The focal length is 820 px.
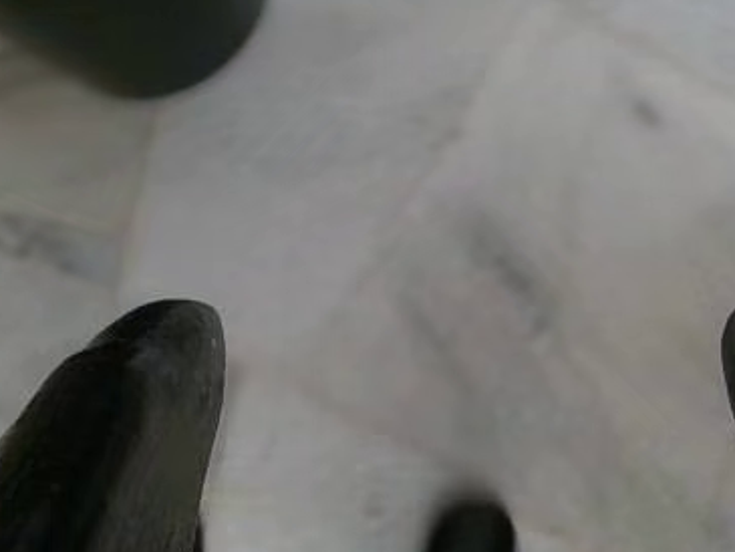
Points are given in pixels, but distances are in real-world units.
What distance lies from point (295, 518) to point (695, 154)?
1.474ft

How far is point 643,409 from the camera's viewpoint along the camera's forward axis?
0.661 m

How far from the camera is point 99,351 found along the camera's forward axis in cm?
7.9

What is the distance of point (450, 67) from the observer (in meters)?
0.708

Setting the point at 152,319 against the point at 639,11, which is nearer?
the point at 152,319

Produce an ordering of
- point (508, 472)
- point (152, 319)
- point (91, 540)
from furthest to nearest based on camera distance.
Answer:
point (508, 472)
point (152, 319)
point (91, 540)

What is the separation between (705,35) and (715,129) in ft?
0.274

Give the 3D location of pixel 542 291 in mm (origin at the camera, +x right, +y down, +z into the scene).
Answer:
(144, 12, 679)

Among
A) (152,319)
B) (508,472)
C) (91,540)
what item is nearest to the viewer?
(91,540)

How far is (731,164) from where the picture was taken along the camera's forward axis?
680 millimetres

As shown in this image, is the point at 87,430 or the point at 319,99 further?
the point at 319,99

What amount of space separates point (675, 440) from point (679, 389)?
4.0 cm

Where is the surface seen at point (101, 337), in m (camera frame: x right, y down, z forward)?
(-0.027, 0.006, 0.083)

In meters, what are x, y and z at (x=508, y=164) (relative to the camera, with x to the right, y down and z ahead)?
(0.119, -0.095, 0.694)

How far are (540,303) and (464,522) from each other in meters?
0.187

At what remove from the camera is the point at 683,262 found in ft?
2.209

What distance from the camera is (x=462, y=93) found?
70.5 cm

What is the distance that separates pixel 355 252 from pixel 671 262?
0.858 feet

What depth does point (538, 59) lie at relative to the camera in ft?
2.307

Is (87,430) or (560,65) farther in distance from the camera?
(560,65)

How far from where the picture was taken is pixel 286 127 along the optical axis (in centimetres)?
71.7

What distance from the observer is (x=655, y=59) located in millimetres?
696

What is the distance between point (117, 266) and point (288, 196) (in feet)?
0.543
